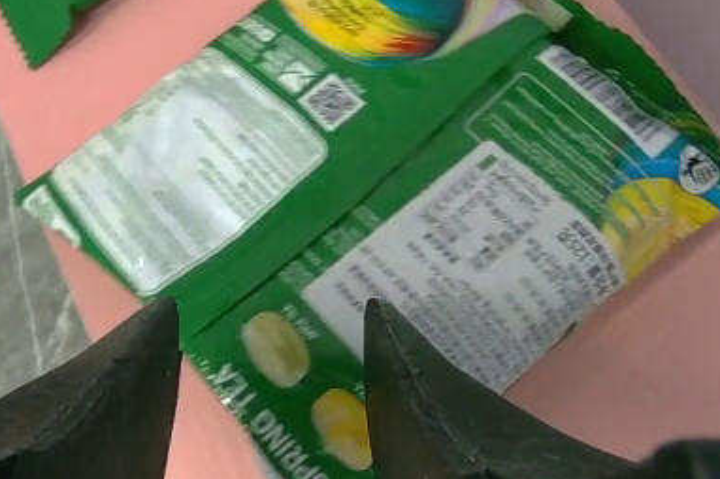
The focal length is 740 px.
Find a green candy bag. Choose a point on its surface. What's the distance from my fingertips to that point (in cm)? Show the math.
Where the fingertips would meet: at (269, 318), depth ≈ 14.9 cm
Green candy bag: at (421, 134), depth ≈ 18.0 cm
Ahead = object depth - fingertip depth = 18.0 - 14.9 = 3.1 cm
Right of the fingertips ≈ 3.6 cm
Down from the fingertips ≈ -4.1 cm
Distance = √(ahead² + right² + down²) = √(3.1² + 3.6² + (-4.1)²) = 6.3 cm
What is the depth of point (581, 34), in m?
0.191
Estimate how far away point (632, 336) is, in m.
0.181
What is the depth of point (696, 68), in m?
0.363
